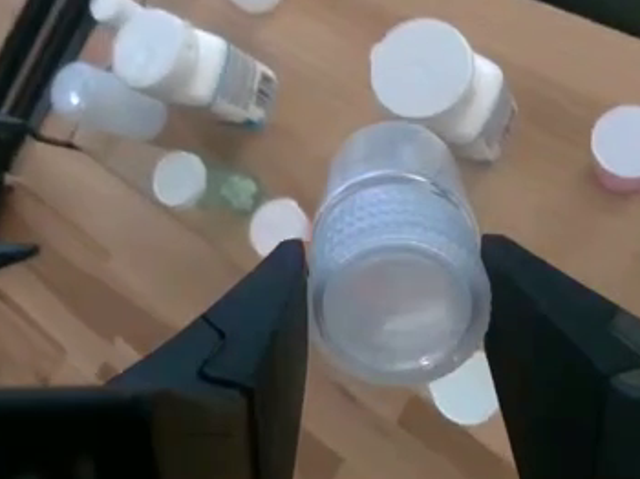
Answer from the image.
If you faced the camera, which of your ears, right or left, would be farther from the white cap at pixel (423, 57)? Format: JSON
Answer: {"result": "right"}
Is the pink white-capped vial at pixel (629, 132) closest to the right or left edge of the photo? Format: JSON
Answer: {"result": "right"}
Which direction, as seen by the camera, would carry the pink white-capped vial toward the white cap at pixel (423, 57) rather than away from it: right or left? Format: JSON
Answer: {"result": "left"}
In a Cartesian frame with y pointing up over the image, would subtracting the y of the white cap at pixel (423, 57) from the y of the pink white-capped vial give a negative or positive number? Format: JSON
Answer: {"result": "negative"}
